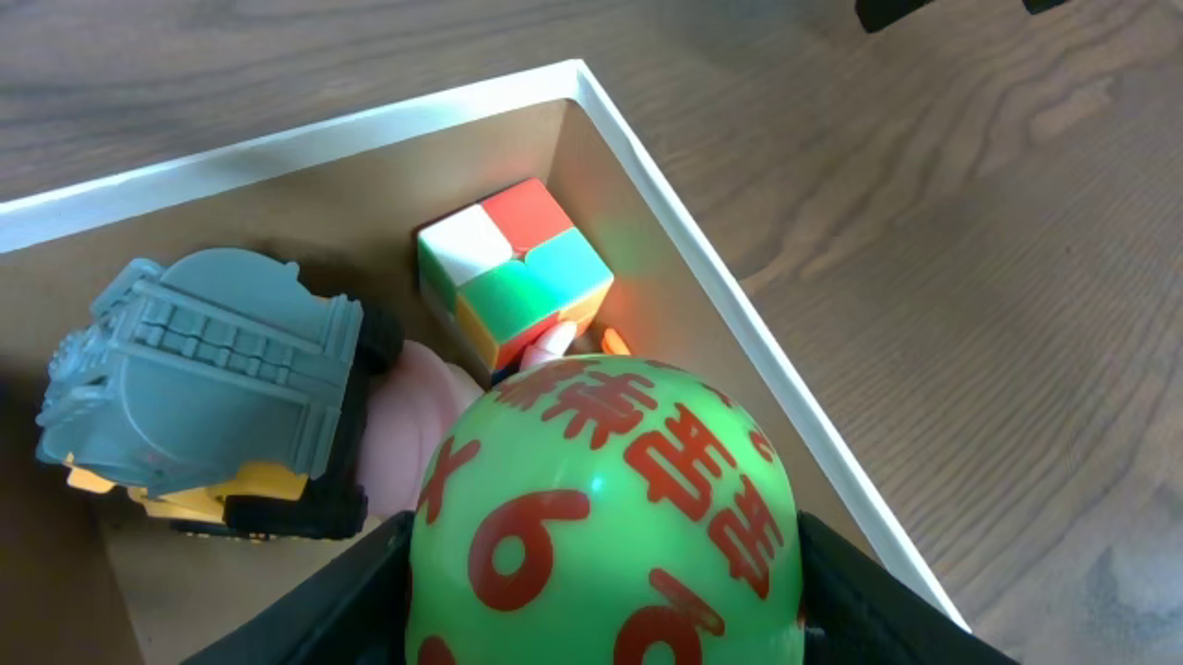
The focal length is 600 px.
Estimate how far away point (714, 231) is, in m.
0.298
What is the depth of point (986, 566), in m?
0.258
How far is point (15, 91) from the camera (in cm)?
24.4
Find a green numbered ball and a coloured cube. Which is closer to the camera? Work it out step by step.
Green numbered ball: pixel (605, 551), depth ≈ 7.0 cm
Coloured cube: pixel (514, 276), depth ≈ 19.9 cm
Depths: 7.0 < 19.9
Answer: green numbered ball
